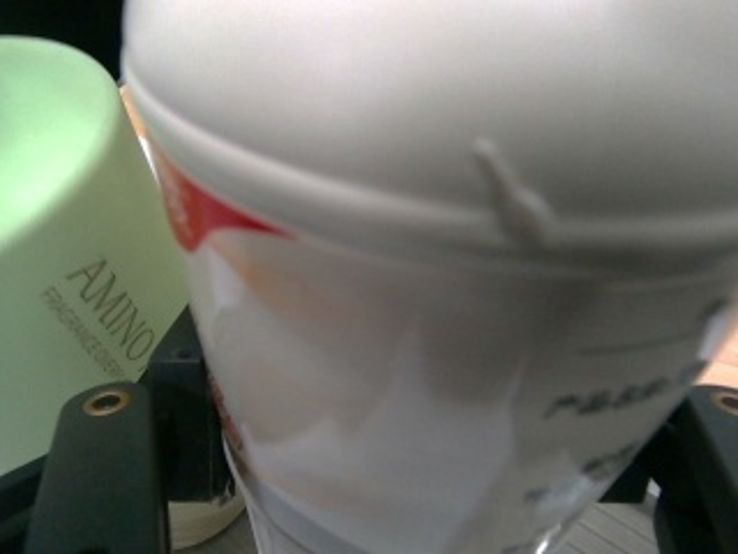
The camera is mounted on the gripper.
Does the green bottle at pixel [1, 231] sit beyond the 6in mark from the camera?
no
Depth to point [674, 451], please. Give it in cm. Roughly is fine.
7
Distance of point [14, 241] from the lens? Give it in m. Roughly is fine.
0.08
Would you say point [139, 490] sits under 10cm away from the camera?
yes
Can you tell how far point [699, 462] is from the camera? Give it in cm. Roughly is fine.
6
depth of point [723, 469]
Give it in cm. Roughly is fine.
6
